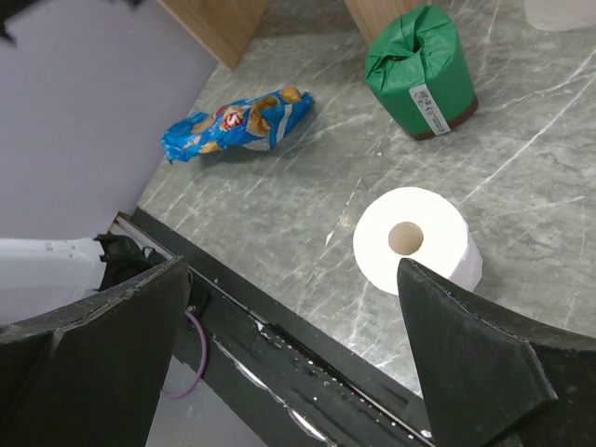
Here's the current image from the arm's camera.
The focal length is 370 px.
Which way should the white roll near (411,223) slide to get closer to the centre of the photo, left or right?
Left.
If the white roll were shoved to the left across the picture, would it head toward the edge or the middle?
The middle.
